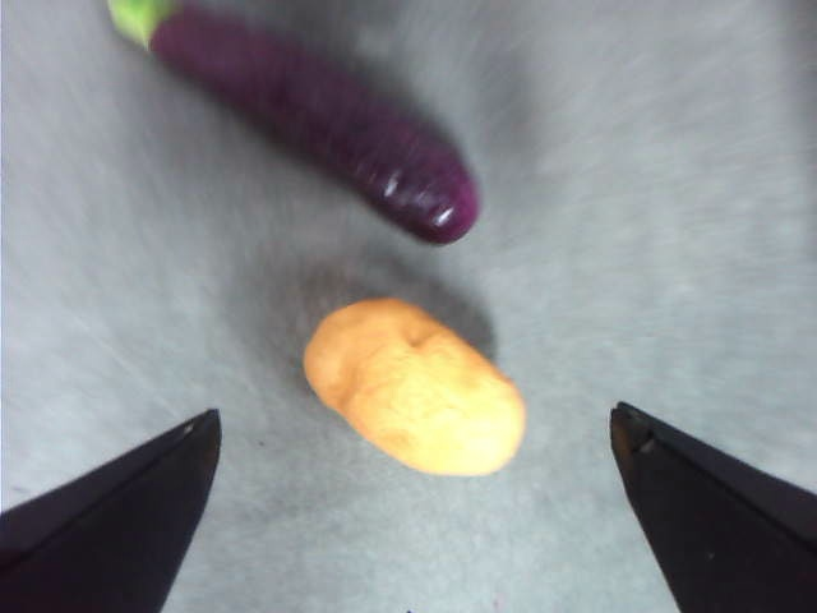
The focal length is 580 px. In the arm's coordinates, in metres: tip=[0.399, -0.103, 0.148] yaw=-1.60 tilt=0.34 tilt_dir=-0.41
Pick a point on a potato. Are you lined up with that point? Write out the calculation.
Potato: pixel (416, 387)
Where the gripper would land: (389, 371)
Offset right in the picture ≈ 0.010 m
Offset up in the picture ≈ -0.006 m
Picture right, in the arm's axes = (cos(yaw), sin(yaw)) = (cos(-1.60), sin(-1.60)) = (-0.029, -1.000)
Picture up, in the arm's axes = (-sin(yaw), cos(yaw)) = (1.000, -0.029)
Move = offset right * picture right + offset up * picture up = 0.010 * (-0.029, -1.000) + (-0.006) * (1.000, -0.029) = (-0.006, -0.010) m
Target = tip + move = (0.399, -0.103) + (-0.006, -0.010) = (0.393, -0.113) m
Distance to move = sqrt((-0.006)^2 + (-0.010)^2) = 0.012 m
Lined up (within 0.02 m)? 0.012 < 0.02, so yes
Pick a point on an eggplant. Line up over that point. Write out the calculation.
Eggplant: pixel (321, 114)
Where the gripper would land: (389, 371)
Offset right in the picture ≈ -0.024 m
Offset up in the picture ≈ 0.098 m
Picture right, in the arm's axes = (cos(yaw), sin(yaw)) = (cos(-1.60), sin(-1.60)) = (-0.029, -1.000)
Picture up, in the arm's axes = (-sin(yaw), cos(yaw)) = (1.000, -0.029)
Move = offset right * picture right + offset up * picture up = -0.024 * (-0.029, -1.000) + 0.098 * (1.000, -0.029) = (0.099, 0.021) m
Target = tip + move = (0.399, -0.103) + (0.099, 0.021) = (0.498, -0.082) m
Distance to move = sqrt(0.099^2 + 0.021^2) = 0.101 m
Already lined up (within 0.02 m)? 0.101 >= 0.02, so no
